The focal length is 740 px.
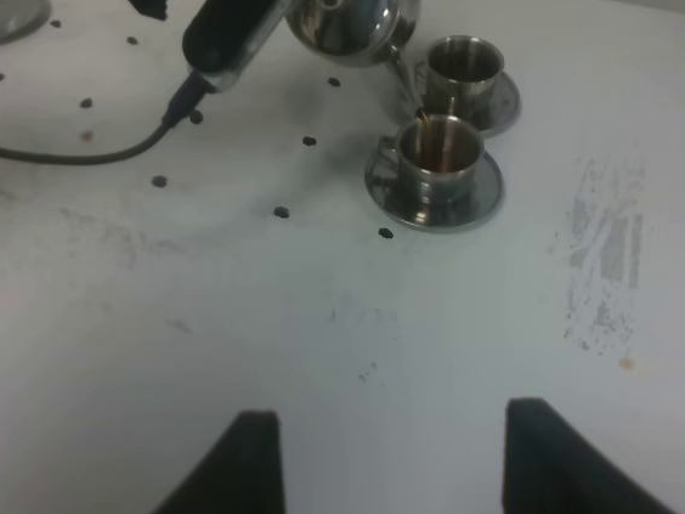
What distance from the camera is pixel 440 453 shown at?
391mm

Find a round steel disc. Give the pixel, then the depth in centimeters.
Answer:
(0, 9), 64.1 centimeters

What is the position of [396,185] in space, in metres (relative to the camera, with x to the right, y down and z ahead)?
(0.037, -0.049, 0.501)

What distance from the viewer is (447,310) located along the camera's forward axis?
45.1 centimetres

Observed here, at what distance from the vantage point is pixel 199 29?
36.2 centimetres

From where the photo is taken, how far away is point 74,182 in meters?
0.515

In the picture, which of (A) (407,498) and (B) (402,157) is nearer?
(A) (407,498)

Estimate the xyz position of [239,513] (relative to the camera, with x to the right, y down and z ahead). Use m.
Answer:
(-0.012, 0.031, 0.090)

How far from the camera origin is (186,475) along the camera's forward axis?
1.253 ft

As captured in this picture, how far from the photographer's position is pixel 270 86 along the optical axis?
59.0 centimetres

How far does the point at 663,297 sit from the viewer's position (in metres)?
0.462

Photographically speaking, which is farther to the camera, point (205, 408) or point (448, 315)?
point (448, 315)

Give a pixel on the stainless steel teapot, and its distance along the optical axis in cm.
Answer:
(352, 9), 39.5 cm

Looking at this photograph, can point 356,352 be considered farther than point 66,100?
No

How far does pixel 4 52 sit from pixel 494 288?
43.6cm

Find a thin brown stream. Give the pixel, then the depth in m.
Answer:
(423, 124), 0.499 m

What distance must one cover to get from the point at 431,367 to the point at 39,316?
0.760 ft

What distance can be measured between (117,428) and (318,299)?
135 millimetres

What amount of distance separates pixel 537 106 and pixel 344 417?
31.4 cm

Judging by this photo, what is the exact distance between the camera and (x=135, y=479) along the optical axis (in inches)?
14.97
